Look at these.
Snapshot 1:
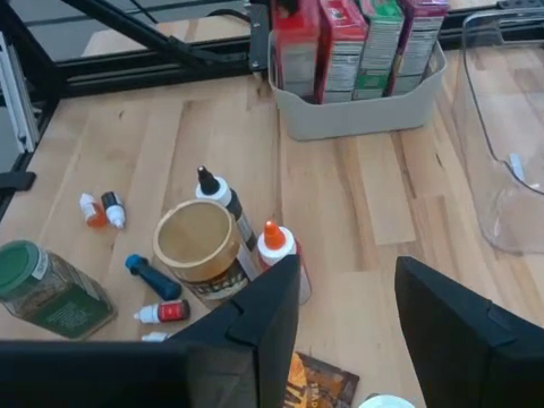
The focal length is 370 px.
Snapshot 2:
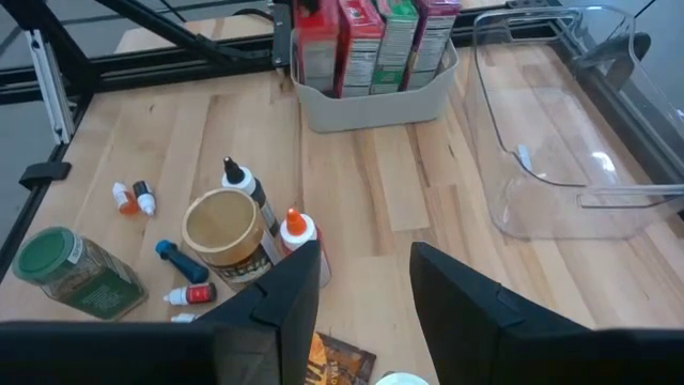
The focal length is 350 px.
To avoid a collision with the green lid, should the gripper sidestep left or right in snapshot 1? Right
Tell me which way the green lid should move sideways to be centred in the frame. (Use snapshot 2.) Right
